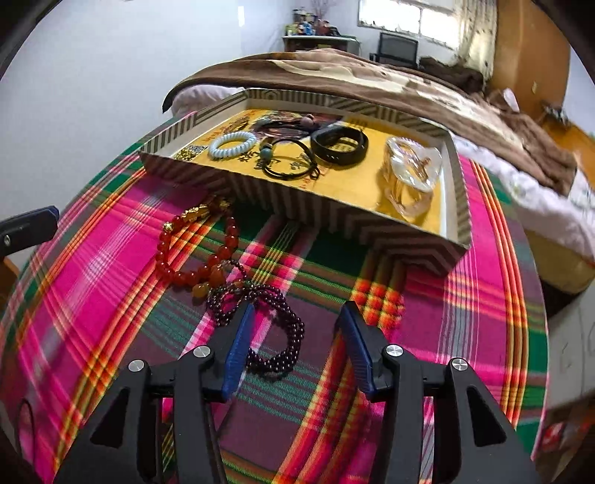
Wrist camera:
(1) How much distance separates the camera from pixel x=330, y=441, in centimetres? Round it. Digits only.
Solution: 8
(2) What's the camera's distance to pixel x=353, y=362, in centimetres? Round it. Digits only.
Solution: 9
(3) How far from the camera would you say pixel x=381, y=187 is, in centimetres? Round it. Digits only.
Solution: 19
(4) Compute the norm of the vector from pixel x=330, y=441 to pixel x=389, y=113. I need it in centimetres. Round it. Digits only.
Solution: 35
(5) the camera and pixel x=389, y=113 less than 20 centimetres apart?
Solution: no
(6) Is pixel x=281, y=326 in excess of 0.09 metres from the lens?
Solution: yes
